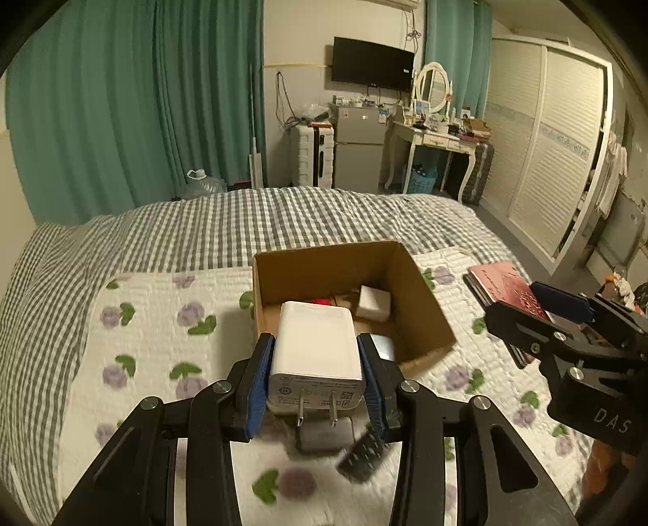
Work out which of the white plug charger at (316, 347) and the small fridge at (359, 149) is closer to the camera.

white plug charger

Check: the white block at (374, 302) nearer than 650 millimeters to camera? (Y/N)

Y

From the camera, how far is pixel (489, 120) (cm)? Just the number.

169.0

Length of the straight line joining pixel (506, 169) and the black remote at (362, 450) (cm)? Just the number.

263.2

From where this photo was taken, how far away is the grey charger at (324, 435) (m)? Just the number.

0.245

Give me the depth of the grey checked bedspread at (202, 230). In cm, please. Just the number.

47.5

